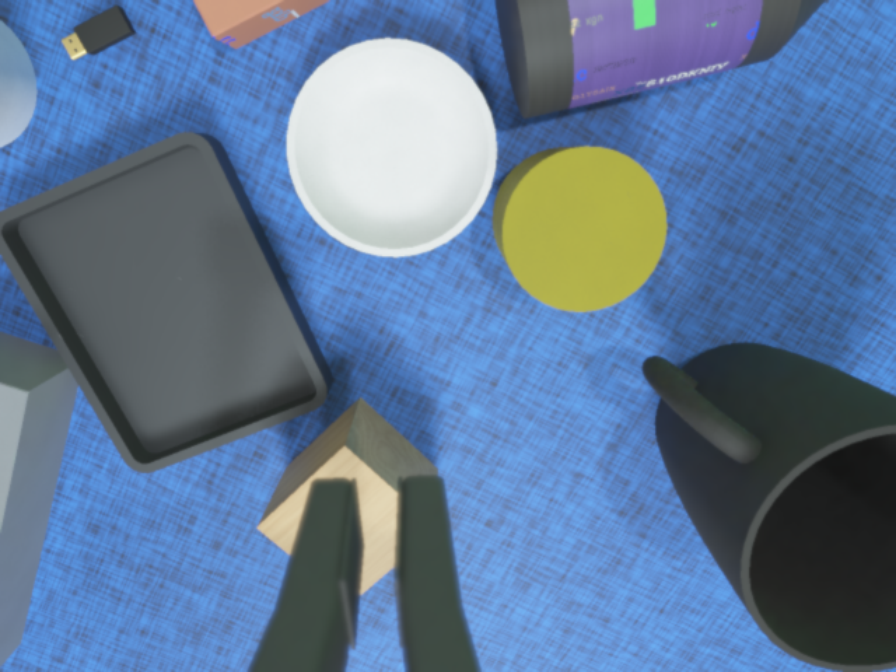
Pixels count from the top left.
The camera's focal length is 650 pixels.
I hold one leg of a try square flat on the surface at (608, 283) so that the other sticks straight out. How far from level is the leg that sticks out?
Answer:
Roughly 90 deg.
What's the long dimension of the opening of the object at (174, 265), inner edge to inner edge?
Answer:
Roughly 11 centimeters.
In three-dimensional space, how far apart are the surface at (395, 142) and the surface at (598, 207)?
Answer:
Roughly 9 centimeters.
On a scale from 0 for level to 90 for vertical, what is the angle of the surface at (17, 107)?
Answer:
Roughly 83 deg.
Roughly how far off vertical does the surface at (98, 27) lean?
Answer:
Roughly 90 deg.
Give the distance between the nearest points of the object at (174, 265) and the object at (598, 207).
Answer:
Roughly 9 centimeters.
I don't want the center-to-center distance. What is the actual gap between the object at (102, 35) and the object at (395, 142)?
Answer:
Roughly 7 centimeters.
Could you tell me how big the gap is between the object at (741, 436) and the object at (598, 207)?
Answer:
Roughly 3 centimeters.
